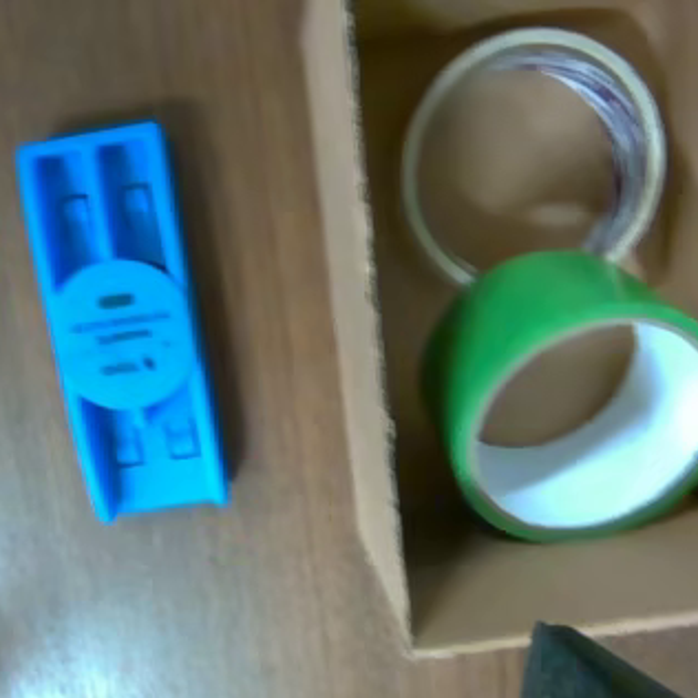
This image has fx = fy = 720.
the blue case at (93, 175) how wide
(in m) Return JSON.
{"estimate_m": 0.053}
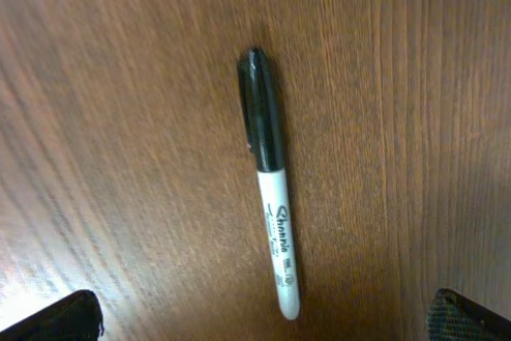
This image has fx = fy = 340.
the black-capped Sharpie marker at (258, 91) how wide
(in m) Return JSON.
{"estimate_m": 0.012}
